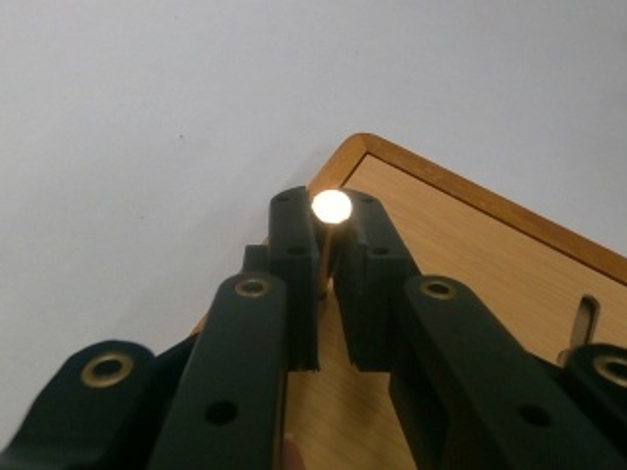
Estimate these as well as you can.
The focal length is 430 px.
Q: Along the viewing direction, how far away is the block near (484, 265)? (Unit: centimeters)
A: 13.7 centimeters
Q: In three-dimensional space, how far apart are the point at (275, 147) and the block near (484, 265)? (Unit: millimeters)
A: 86 millimeters
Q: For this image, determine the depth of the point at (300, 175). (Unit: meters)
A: 0.159 meters
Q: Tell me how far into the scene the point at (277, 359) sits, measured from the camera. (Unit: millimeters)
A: 60 millimeters
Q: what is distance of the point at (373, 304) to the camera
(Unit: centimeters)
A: 8.4 centimeters
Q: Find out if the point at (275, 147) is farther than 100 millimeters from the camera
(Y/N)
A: Y
